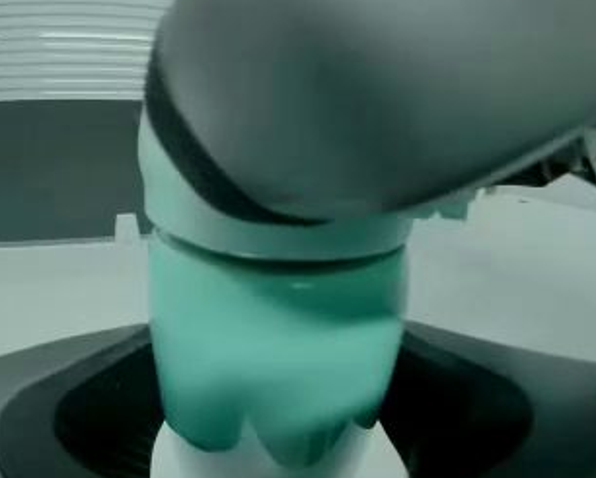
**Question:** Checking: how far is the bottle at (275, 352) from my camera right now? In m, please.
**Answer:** roughly 0.044 m

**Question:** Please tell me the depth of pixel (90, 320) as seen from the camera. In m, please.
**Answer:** roughly 0.283 m

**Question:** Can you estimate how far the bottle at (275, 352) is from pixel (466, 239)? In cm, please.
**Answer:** roughly 68.9 cm

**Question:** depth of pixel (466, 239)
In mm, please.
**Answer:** roughly 620 mm

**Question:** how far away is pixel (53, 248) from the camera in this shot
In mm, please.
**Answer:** roughly 417 mm

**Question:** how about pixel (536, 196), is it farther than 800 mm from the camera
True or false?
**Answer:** true

